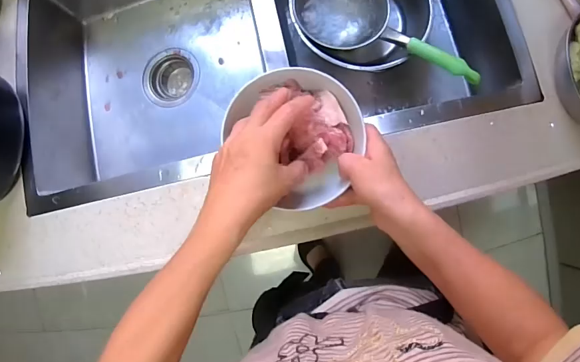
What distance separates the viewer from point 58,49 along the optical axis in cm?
65.9

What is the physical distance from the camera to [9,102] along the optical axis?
50.0 centimetres

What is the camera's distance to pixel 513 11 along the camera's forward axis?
474 mm

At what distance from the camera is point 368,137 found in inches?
16.41

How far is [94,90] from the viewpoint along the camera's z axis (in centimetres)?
69.5

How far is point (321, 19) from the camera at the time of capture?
62.9 centimetres

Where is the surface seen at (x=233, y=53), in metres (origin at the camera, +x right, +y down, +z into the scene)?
(-0.099, -0.220, 0.683)

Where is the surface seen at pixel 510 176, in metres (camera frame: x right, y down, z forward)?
(0.282, -0.003, 0.470)

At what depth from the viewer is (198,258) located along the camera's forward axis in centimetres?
32.3

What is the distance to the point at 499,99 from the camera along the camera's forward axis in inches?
18.81

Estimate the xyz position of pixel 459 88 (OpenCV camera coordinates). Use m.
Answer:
(0.288, -0.155, 0.640)

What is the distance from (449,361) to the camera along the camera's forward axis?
0.690ft

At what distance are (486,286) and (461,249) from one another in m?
0.042

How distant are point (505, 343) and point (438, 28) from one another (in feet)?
1.779
